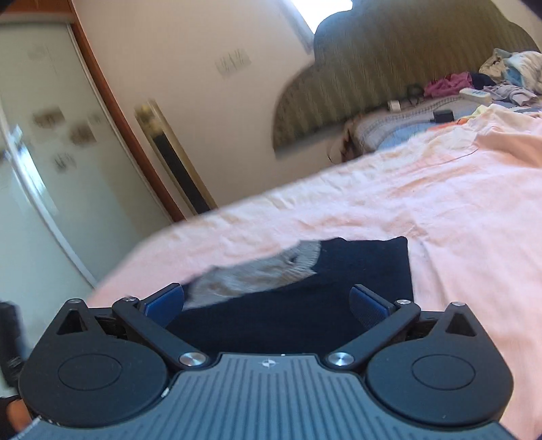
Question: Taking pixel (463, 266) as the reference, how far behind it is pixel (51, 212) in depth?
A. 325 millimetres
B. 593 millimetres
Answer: B

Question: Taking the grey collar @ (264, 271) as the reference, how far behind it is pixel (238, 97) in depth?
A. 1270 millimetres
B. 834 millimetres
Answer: B

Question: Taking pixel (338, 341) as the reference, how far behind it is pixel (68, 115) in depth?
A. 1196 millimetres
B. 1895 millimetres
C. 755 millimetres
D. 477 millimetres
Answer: C

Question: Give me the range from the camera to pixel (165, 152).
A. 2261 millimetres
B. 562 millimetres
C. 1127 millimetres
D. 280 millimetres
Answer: C

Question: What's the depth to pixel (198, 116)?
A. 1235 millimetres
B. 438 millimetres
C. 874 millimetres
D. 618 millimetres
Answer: A

